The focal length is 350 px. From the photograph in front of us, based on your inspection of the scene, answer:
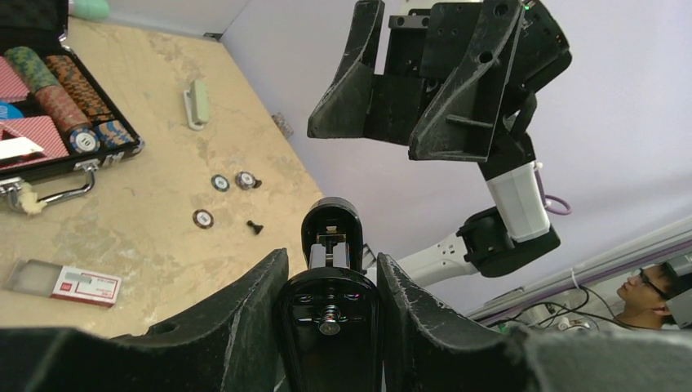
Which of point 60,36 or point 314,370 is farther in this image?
point 60,36

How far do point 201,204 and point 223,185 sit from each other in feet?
0.248

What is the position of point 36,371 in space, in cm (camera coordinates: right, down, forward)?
(-2.8, 1.5, 3.1)

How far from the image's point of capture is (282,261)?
0.418ft

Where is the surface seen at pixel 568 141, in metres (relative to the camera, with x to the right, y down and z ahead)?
(0.470, -0.124, 0.754)

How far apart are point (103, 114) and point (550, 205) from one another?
897 mm

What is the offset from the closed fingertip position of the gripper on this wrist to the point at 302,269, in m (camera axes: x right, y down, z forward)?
(-0.100, 0.131, 0.622)

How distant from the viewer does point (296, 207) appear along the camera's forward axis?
86.2 cm

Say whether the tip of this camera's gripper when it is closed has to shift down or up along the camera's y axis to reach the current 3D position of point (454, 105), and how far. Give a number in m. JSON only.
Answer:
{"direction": "up", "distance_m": 0.078}

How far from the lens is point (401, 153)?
889 millimetres

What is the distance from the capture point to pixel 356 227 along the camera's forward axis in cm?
15.7

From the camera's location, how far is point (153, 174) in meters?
0.609

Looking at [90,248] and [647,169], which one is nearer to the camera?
[90,248]

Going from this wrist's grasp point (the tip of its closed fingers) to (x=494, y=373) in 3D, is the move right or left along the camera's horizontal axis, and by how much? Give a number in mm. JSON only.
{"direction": "right", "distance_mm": 23}

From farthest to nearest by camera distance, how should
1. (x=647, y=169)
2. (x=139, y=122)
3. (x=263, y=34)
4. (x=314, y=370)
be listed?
(x=263, y=34), (x=647, y=169), (x=139, y=122), (x=314, y=370)

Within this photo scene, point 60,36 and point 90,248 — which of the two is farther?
point 60,36

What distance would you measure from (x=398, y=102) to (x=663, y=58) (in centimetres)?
71.3

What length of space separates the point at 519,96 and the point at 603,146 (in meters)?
0.560

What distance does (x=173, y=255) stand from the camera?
56.3cm

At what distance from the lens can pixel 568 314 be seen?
80.9 centimetres

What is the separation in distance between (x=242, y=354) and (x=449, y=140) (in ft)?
0.557

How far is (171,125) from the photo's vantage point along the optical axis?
697 mm

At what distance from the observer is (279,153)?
3.039 feet

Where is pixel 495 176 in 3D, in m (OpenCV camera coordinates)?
(0.166, -0.026, 0.402)

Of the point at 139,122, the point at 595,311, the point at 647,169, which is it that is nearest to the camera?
the point at 139,122

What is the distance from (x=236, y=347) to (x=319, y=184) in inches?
37.03

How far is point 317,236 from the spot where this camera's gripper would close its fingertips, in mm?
11
